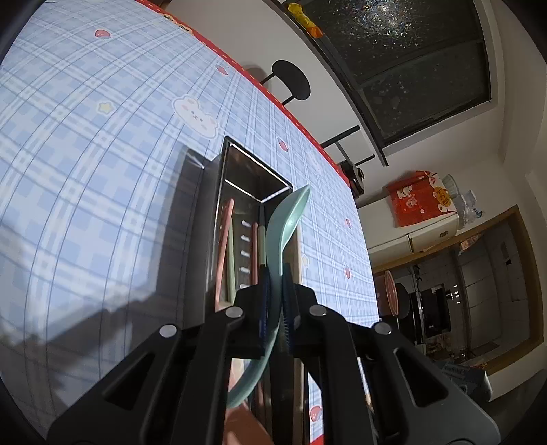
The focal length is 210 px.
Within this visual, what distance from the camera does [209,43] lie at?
302mm

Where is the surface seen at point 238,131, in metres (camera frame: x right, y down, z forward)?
(-0.047, -0.118, 0.263)

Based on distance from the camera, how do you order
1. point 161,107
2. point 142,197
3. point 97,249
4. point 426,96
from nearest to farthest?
point 97,249 < point 142,197 < point 161,107 < point 426,96

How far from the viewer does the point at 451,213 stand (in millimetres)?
1269

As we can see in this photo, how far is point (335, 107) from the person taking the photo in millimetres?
1181

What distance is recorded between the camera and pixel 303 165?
406mm

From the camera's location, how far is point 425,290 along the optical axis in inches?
110.78

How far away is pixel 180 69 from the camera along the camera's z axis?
209 mm

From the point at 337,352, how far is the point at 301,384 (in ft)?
0.385

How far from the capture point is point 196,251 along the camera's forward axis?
0.443ft

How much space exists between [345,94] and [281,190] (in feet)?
3.992

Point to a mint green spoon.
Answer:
(286, 225)

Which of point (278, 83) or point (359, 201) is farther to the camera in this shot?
point (359, 201)

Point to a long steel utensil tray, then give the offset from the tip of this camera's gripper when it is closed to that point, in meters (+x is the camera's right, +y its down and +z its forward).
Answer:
[254,160], offset (-0.017, -0.090, 0.060)

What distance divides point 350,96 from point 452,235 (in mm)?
1581

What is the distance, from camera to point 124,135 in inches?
5.07

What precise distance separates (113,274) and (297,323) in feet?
0.357

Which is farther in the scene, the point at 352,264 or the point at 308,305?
the point at 352,264

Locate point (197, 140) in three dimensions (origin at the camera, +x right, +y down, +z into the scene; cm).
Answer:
(-7.9, -8.1, 19.6)
